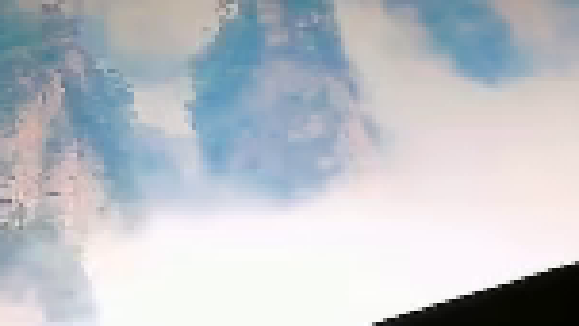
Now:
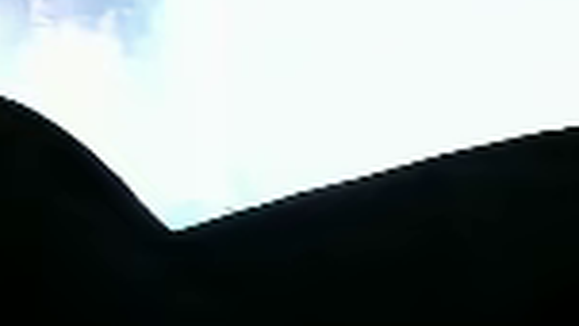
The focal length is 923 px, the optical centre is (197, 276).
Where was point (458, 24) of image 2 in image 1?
[272, 253]
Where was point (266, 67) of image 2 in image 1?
[111, 313]
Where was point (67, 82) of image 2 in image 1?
out of view
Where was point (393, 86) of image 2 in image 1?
[223, 314]
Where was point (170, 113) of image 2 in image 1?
out of view
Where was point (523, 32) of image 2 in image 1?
[329, 251]
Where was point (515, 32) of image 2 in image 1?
[322, 252]
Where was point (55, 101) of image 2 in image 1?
out of view
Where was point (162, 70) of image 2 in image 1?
out of view
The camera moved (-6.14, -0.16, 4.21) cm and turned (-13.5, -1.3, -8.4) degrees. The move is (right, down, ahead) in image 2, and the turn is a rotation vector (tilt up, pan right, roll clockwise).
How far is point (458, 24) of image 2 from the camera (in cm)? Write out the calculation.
Match in image 1: (272, 253)
Lens distortion: small
Corrected for the turn = (272, 253) rotated by (13.5, 1.3, 8.4) degrees = (315, 44)
Shift in x = 315 − 458 = -143 px
Pixels from centre = 315 − 197 = 118 px
Depth = (focal length × move right − pixels from centre × move ahead) ÷ shift = (923 × (-6.14) − 118 × 4.21) ÷ (-143) = (-5667.22 − 496.78) ÷ (-143) = -6164 ÷ (-143) = 43.1 cm
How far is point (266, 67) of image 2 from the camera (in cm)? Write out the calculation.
Match in image 1: (111, 313)
Lens distortion: small
Corrected for the turn = (111, 313) rotated by (13.5, 1.3, 8.4) degrees = (142, 82)
Shift in x = 142 − 266 = -124 px
Pixels from centre = 142 − 197 = -55 px
Depth = (focal length × move right − pixels from centre × move ahead) ÷ shift = (923 × (-6.14) − (-55) × 4.21) ÷ (-124) = (-5667.22 − (-231.55)) ÷ (-124) = -5435.67 ÷ (-124) = 43.8 cm
